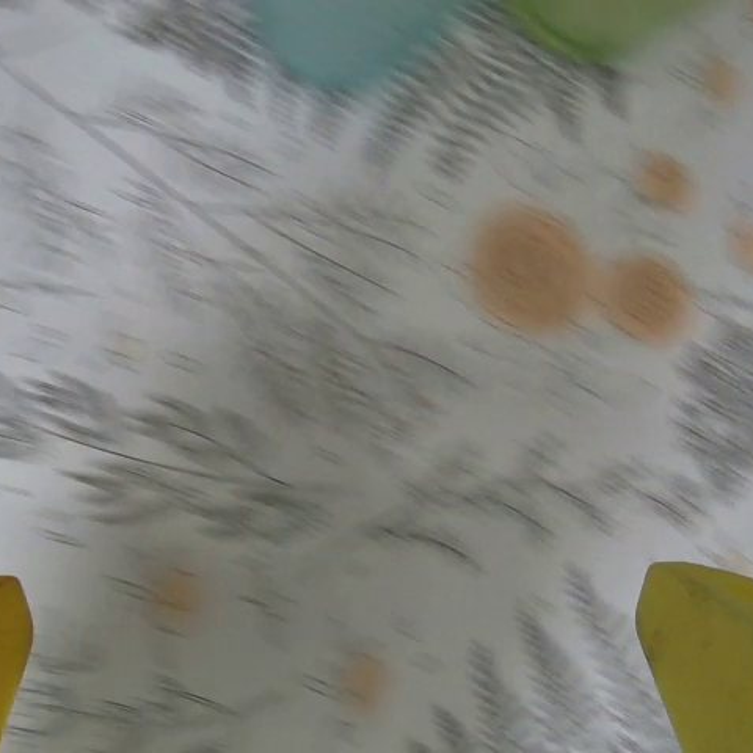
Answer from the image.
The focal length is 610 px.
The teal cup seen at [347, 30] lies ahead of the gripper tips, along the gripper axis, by 10 cm.
